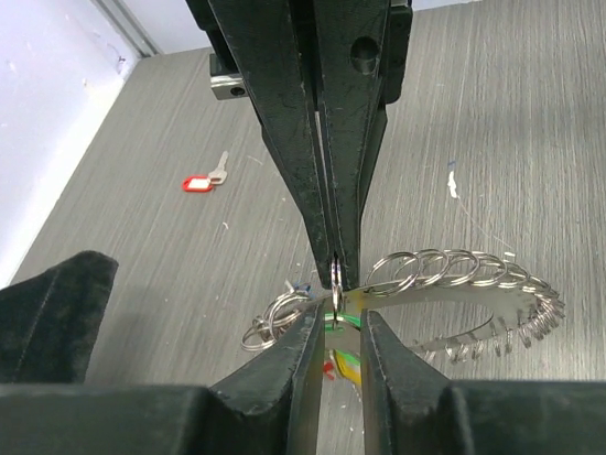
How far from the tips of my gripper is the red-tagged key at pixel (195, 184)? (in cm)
43.5 cm
